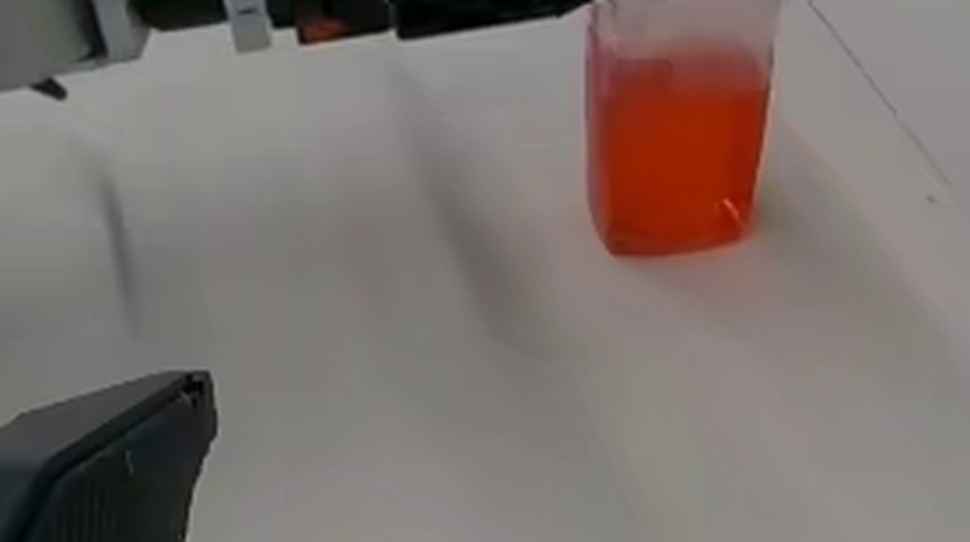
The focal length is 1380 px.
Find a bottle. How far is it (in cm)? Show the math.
Position in the image: (684, 36)
Endpoints: (597, 3), (776, 13)
Size in the image = sqrt((776 - 597)^2 + (13 - 3)^2) = 179 px
Real size ≈ 5.6 cm
Depth = focal length * real size / size in the image = 1380 * 5.6 / 179 = 43.2 cm
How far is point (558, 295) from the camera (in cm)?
45.9
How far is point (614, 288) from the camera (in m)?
0.463
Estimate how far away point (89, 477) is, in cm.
7.9
